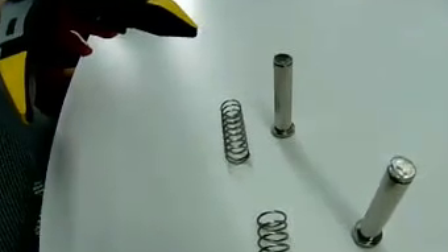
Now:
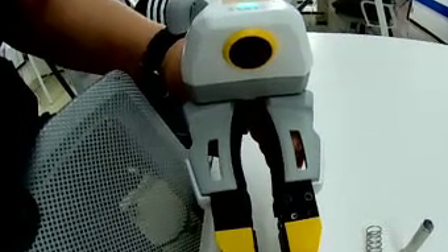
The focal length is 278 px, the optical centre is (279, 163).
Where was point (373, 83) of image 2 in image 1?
[233, 0]
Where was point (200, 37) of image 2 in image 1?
moved
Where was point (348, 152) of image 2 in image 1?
[201, 53]
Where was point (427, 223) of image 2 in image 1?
[281, 56]
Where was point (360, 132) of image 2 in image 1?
[215, 36]
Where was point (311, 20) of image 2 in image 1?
out of view
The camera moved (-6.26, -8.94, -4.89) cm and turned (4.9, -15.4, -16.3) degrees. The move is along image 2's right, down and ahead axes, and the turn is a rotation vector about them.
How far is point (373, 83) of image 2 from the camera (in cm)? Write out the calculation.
Match in image 1: (233, 0)
Lens distortion: too large to triangulate
Estimated depth ≈ 47.9 cm
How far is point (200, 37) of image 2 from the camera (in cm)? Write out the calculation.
Match in image 1: it moved, so can't triangulate
Estimated depth ≈ 12.4 cm
